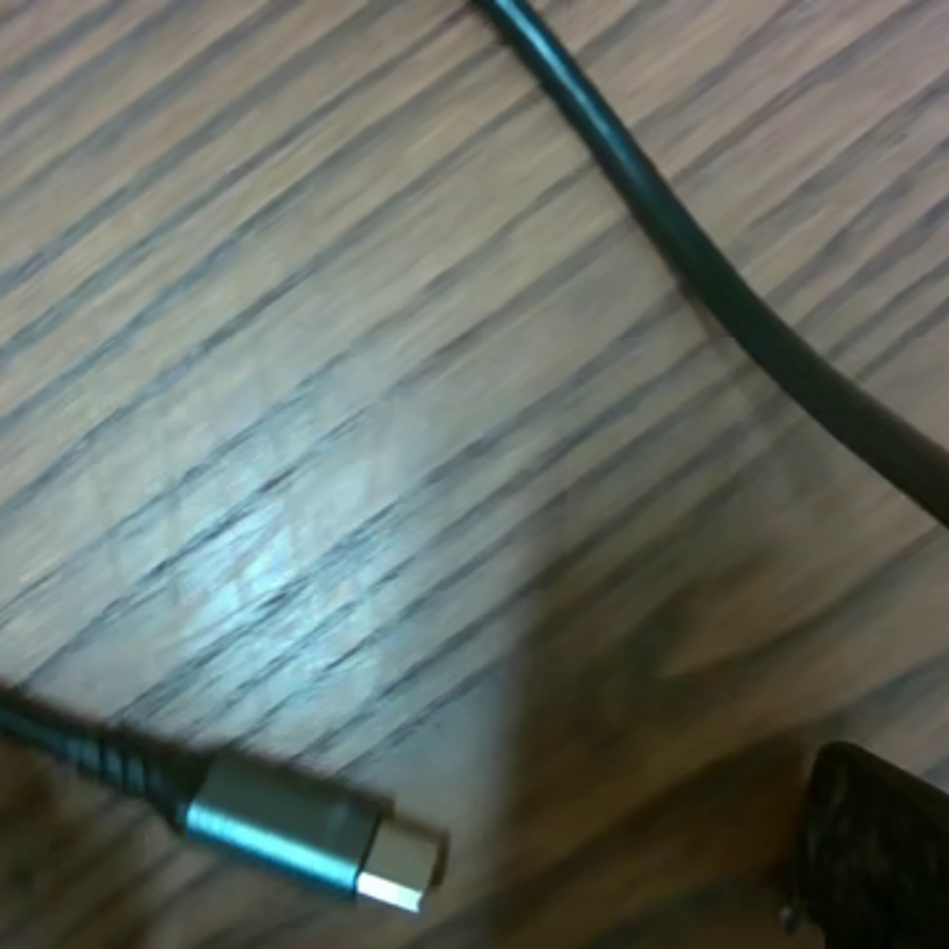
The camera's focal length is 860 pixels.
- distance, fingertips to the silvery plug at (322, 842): 0.4 in
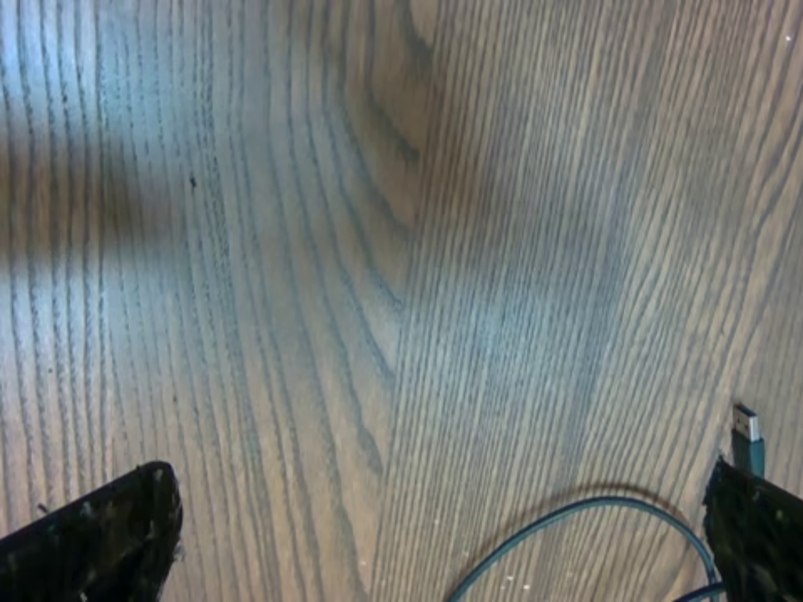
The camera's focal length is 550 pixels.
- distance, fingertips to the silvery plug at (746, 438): 8.6 in
